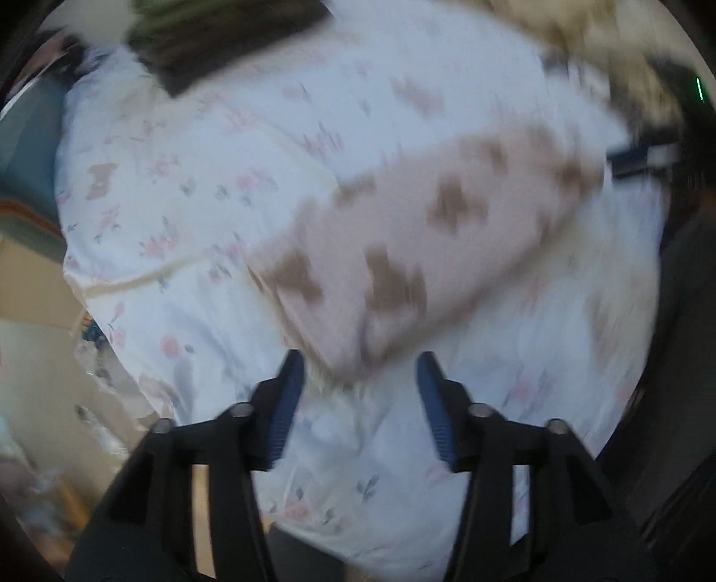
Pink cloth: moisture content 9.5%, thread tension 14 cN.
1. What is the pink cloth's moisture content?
The pink cloth's moisture content is 9.5%.
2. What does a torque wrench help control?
How tightly a fastener is turned.
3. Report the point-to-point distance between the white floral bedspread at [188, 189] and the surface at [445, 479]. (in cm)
37.4
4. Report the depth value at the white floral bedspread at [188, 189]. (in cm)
24.2
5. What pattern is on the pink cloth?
It has scattered brown patches that look a bit like teddy bears.
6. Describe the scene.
A gripper with two dark fingers is held over a white floral sheet, where a pink cloth with brown patches lies folded. A stack of dark green and brown folded fabric sits at the top left, and a dark gripper-like shape reaches in from the right. The picture is somewhat blurry.
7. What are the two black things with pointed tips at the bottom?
They are the fingers of the gripper.
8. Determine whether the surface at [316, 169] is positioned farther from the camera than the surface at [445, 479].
Yes
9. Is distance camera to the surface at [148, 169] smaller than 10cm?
No
